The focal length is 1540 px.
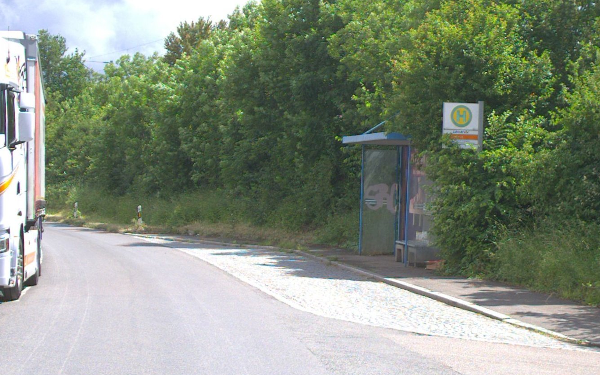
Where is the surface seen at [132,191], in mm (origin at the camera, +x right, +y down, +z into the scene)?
(-8421, 200, 77651)

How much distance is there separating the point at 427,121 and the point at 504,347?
49.1 feet

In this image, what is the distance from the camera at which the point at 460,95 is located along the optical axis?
31179mm

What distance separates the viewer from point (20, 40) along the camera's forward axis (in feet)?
76.3

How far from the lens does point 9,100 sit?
23.5 meters

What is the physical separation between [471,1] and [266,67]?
1761 centimetres

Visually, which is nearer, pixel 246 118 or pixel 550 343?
pixel 550 343

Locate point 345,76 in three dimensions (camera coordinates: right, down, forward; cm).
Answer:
(136, -330, 4588)

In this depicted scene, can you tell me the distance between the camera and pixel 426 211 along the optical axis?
119 feet

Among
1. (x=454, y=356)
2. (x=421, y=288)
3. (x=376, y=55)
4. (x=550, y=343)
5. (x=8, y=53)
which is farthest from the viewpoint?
(x=376, y=55)

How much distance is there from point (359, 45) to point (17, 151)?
25.0 m

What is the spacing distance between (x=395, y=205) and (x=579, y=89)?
26.6ft

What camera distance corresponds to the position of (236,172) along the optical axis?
5885cm

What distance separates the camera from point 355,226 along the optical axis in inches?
1729

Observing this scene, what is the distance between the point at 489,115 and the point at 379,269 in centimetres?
397

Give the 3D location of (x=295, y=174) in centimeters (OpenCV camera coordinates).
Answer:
(-14, -46, 5415)

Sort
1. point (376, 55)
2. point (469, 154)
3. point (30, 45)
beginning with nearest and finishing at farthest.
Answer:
point (30, 45), point (469, 154), point (376, 55)

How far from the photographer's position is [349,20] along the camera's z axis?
150 ft

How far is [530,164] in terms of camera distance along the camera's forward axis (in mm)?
28603

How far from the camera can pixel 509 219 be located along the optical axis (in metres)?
29.8

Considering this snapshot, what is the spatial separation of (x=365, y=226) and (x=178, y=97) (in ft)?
77.4

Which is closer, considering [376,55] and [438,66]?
[438,66]
